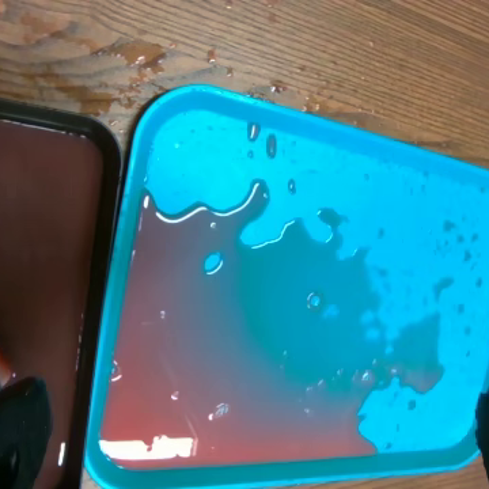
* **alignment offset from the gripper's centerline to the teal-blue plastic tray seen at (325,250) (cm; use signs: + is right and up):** [5, -9]
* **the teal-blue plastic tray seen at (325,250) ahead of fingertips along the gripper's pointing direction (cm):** 26
